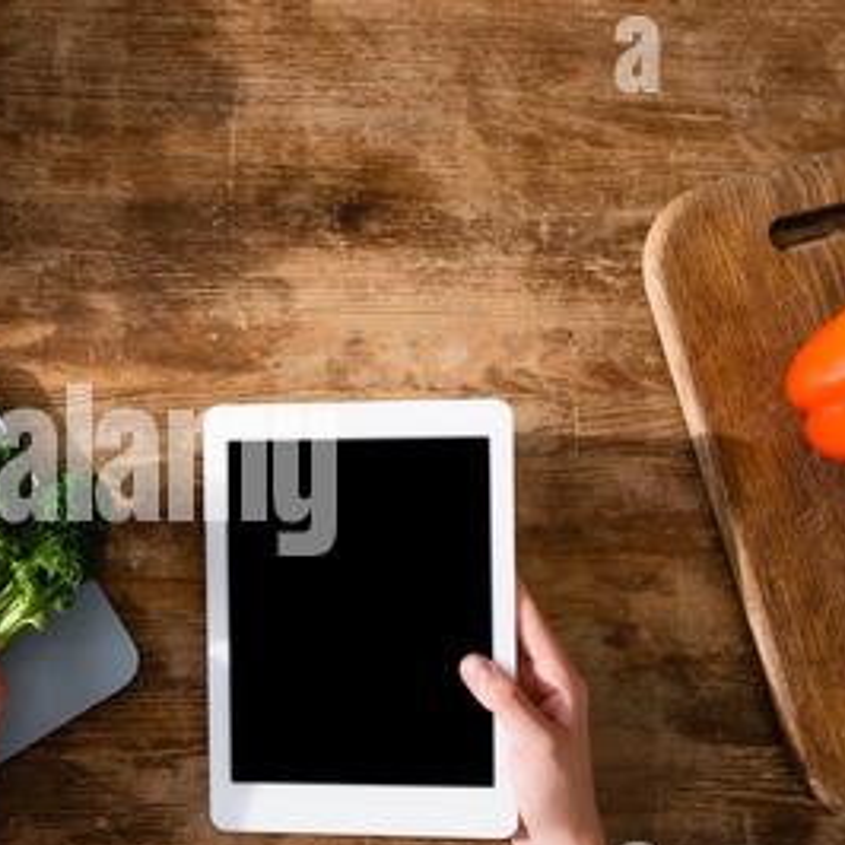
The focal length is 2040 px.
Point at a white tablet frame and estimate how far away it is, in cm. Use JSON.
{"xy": [357, 798], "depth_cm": 113.6}
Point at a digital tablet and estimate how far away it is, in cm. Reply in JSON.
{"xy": [357, 617], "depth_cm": 113.7}
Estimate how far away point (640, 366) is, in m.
1.188
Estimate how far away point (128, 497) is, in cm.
118.2
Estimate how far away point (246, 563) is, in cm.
114.7
